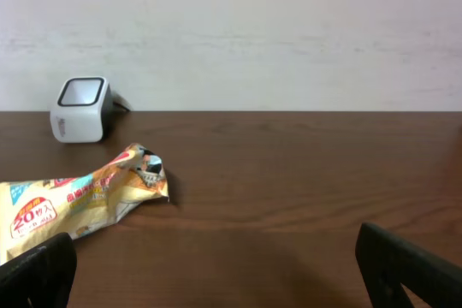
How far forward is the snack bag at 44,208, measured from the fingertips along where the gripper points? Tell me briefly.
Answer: Roughly 13.7 cm.
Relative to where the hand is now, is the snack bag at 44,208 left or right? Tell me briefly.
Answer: Looks like left.
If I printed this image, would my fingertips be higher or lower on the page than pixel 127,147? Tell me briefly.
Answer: The fingertips are lower in the image.
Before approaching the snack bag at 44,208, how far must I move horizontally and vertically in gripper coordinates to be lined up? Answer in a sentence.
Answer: Shift 15.2 cm left and 8.1 cm down.
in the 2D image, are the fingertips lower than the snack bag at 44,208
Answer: Yes.
